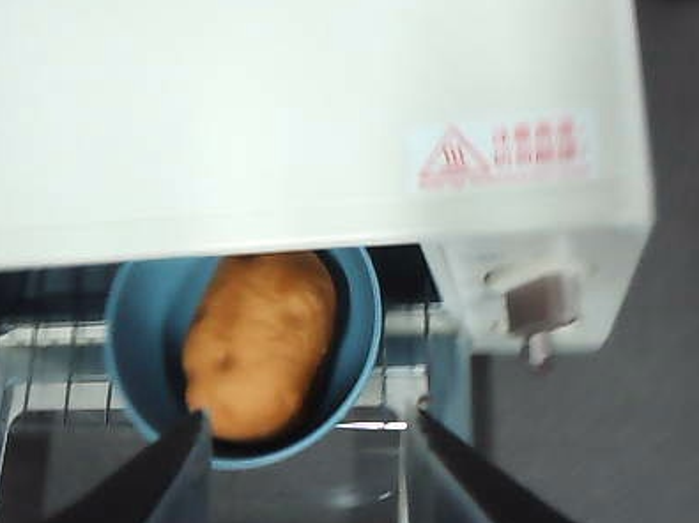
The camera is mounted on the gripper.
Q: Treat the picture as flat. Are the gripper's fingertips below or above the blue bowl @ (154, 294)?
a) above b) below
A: b
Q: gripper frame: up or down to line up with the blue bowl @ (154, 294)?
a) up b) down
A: b
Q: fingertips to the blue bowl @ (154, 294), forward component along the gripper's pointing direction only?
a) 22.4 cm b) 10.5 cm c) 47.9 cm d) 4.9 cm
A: a
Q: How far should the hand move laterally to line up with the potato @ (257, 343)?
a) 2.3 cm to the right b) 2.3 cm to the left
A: b
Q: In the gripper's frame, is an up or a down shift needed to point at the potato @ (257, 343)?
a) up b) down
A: b
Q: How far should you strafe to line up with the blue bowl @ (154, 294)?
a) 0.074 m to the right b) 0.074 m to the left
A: b
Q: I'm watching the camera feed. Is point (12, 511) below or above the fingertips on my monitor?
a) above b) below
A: b
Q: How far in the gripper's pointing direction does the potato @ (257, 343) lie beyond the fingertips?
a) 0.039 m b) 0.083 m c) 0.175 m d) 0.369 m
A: c
